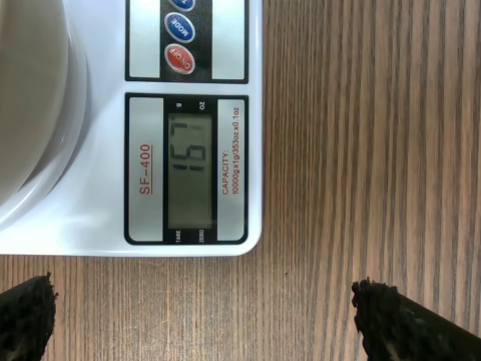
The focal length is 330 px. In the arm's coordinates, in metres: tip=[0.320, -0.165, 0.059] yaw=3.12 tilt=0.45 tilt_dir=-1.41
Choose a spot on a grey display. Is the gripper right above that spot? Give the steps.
Grey display: pixel (190, 164)
Going straight down, the gripper lands at: (221, 253)
Gap right in the image ≈ -0.015 m
Gap up in the image ≈ 0.040 m
Image right, in the arm's axes = (cos(yaw), sin(yaw)) = (cos(3.12), sin(3.12)) = (-1.000, 0.022)
Image up, in the arm's axes = (-sin(yaw), cos(yaw)) = (-0.022, -1.000)
Move = gap right × image right + gap up × image up = -0.015 × (-1.000, 0.022) + 0.040 × (-0.022, -1.000) = (0.014, -0.040) m
New position = tip + move = (0.320, -0.165) + (0.014, -0.040) = (0.334, -0.205) m
Length of the move = √(0.014² + (-0.040)²) = 0.042 m
Lined up (within 0.02 m)? 0.042 ≥ 0.02, so no
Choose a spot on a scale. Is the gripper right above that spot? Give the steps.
Scale: pixel (101, 201)
Going straight down, the gripper lands at: (221, 253)
Gap right in the image ≈ -0.054 m
Gap up in the image ≈ 0.023 m
Image right, in the arm's axes = (cos(yaw), sin(yaw)) = (cos(3.12), sin(3.12)) = (-1.000, 0.022)
Image up, in the arm's axes = (-sin(yaw), cos(yaw)) = (-0.022, -1.000)
Move = gap right × image right + gap up × image up = -0.054 × (-1.000, 0.022) + 0.023 × (-0.022, -1.000) = (0.053, -0.024) m
New position = tip + move = (0.320, -0.165) + (0.053, -0.024) = (0.373, -0.189) m
Length of the move = √(0.053² + (-0.024)²) = 0.058 m
Lined up (within 0.02 m)? 0.058 ≥ 0.02, so no
